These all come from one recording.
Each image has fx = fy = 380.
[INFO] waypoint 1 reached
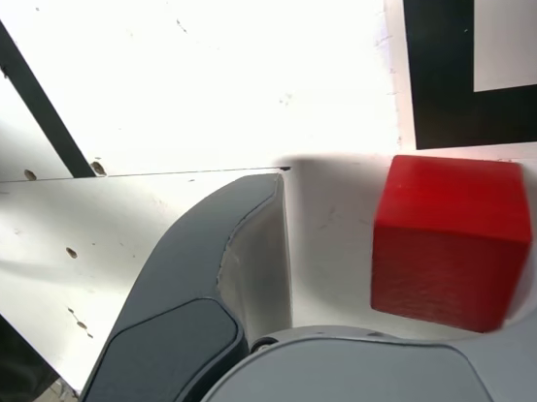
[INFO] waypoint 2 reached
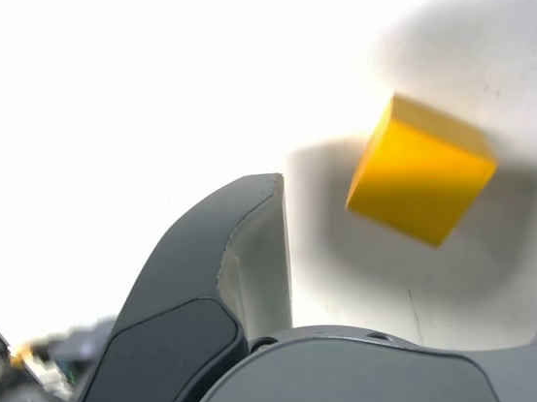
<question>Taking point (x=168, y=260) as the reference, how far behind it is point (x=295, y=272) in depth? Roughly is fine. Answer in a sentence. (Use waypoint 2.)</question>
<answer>The extra depth of point (x=295, y=272) over point (x=168, y=260) is 6 in.</answer>
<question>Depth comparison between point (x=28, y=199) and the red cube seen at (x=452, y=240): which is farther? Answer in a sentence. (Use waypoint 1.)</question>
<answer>For point (x=28, y=199) versus the red cube seen at (x=452, y=240), the deeper object is point (x=28, y=199).</answer>
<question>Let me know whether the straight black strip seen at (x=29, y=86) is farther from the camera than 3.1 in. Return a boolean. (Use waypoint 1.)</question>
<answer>True</answer>
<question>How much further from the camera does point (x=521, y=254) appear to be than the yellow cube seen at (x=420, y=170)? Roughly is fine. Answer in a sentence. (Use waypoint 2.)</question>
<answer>Depth-wise, point (x=521, y=254) exceeds the yellow cube seen at (x=420, y=170) by 2 in.</answer>
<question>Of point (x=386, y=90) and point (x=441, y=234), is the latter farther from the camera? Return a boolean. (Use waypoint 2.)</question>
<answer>False</answer>
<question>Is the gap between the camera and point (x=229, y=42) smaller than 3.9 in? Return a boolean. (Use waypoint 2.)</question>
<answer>False</answer>
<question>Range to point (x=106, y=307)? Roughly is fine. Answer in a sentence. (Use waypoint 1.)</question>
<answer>Point (x=106, y=307) sits 12 in from the camera.</answer>
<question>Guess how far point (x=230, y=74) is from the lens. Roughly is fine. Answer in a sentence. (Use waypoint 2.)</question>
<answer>Point (x=230, y=74) appears at a camera distance of 7 in.</answer>
